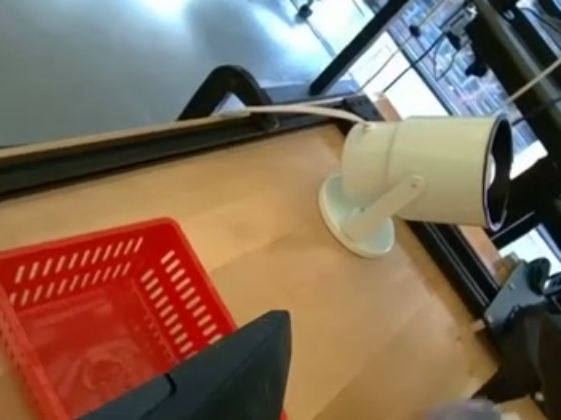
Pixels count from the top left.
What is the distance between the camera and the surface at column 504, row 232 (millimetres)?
966 millimetres
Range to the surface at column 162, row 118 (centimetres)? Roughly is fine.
174 centimetres
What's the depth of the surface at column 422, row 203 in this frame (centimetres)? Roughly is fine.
47 centimetres
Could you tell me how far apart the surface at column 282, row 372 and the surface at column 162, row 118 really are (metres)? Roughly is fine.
1.72 metres
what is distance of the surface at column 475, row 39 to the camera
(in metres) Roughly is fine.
0.98 metres
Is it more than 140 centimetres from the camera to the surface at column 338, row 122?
no
